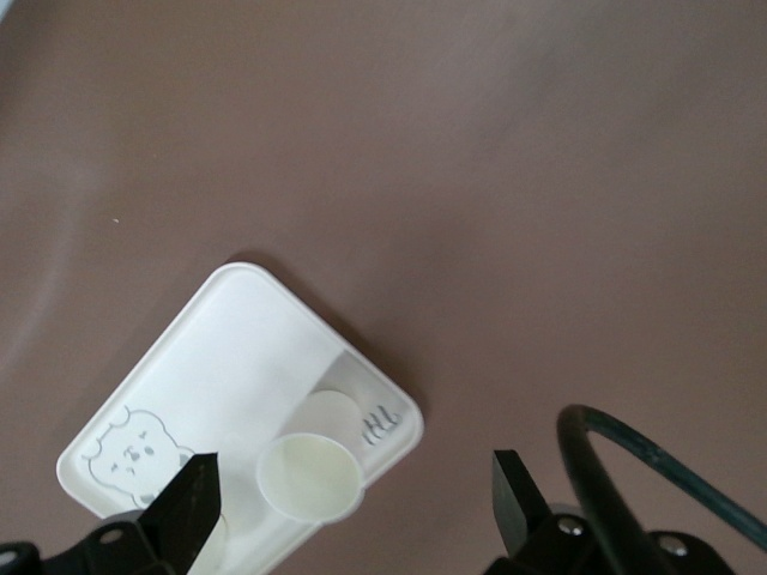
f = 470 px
**Is the measured width of the cup near (x=309, y=478) below 5.7 centimetres? Return a boolean.**
false

**In this wrist photo, which way must the tray near (x=217, y=386) be shifted sideways to sit at the horizontal centre?**
right

**What 3D move in camera directions (left/right, up/down, forward/back) takes the tray near (x=217, y=386) to the position of the cup near (x=309, y=478)?**
right: 8.8 centimetres; down: 6.3 centimetres; back: 4.4 centimetres

